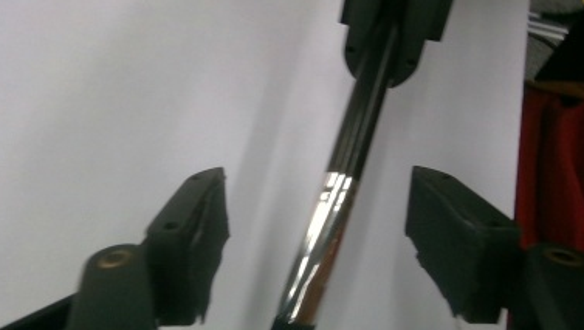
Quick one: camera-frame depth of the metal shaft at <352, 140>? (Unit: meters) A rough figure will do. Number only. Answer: 0.11
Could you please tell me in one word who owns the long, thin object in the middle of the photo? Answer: Unknown
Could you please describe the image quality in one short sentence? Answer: The image is somewhat soft and grainy, with blurry edges on the nearby dark jaws.
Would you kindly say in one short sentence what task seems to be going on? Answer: A gripper seems to be reaching for a long, thin rod, perhaps to grasp it.
